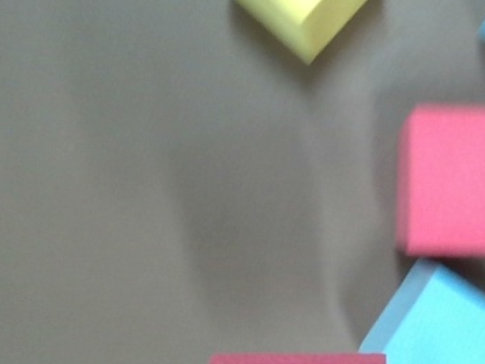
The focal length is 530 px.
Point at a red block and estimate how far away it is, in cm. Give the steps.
Pixel: (472, 161)
Edge pixels: (471, 255), (476, 107)
Size in pixels = √((476 - 471)² + (255 - 107)²) = 148 px
True size ≈ 6.4 cm
Depth = focal length × true size / size in pixels = 530 × 6.4 / 148 = 22.9 cm
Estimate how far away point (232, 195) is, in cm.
29.5
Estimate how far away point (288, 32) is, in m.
0.270
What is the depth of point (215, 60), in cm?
29.5
